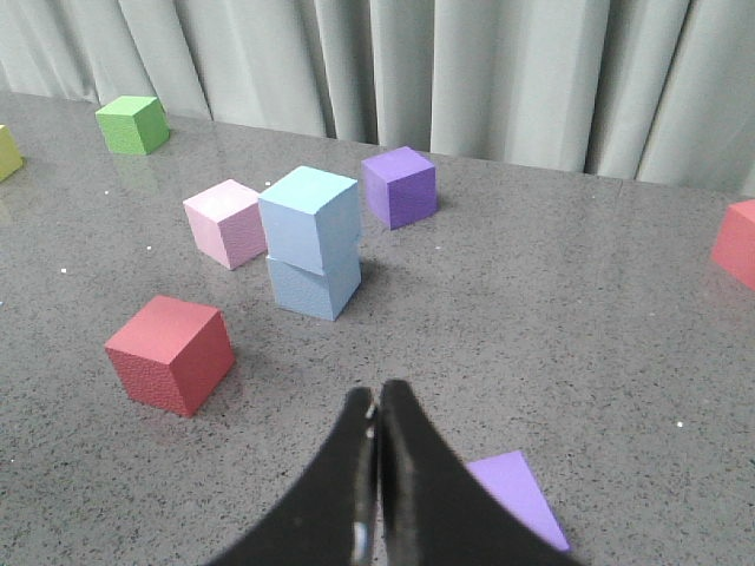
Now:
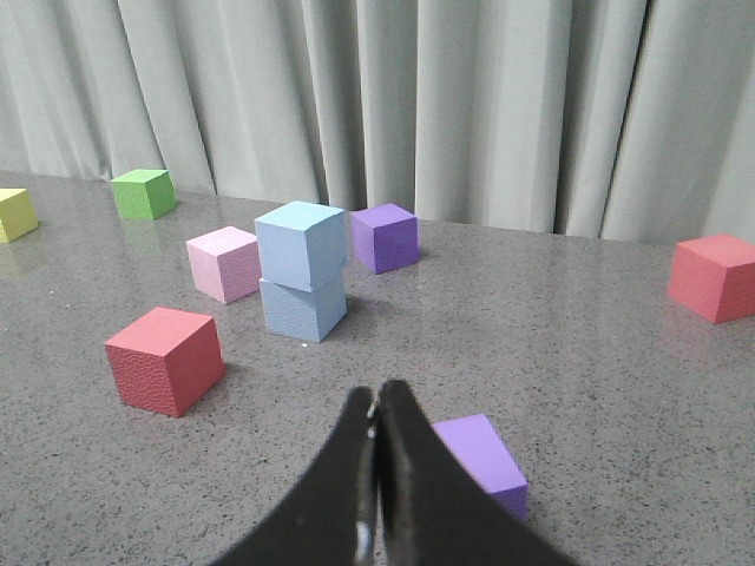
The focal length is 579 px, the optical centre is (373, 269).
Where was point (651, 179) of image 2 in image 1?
[701, 117]
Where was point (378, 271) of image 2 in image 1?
[393, 227]
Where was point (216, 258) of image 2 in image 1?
[217, 225]
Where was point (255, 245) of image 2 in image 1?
[259, 206]
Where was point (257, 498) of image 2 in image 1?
hidden
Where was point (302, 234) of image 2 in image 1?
[311, 217]
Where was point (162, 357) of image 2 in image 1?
[166, 365]
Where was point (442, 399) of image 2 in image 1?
[467, 396]
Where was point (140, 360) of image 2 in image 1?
[144, 365]
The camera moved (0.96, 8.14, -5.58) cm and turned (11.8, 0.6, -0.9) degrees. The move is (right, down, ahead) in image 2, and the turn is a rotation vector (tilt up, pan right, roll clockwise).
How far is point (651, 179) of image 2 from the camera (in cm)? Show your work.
Same point in image 1: (701, 117)
Lens distortion: small
Without the rotation = (701, 117) rotated by (-11.8, -0.6, 0.9) degrees = (685, 245)
Parallax in y = 245 - 179 = 66 px
Pixels from centre = 245 - 269 = -24 px
Depth = (focal length · move down - pixels from centre · move ahead) / parallax = (579 · 8.14 - (-24) · (-5.58)) / 66 = (4713.06 - 133.92) / 66 = 4579.14 / 66 = 69.4 cm
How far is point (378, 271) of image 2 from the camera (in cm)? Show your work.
Same point in image 1: (393, 227)
Lens distortion: small
Without the rotation = (393, 227) rotated by (-11.8, -0.6, 0.9) degrees = (387, 347)
Parallax in y = 347 - 271 = 76 px
Pixels from centre = 347 - 269 = 78 px
Depth = (focal length · move down - pixels from centre · move ahead) / parallax = (579 · 8.14 - 78 · (-5.58)) / 76 = (4713.06 - (-435.24)) / 76 = 5148.3 / 76 = 67.7 cm
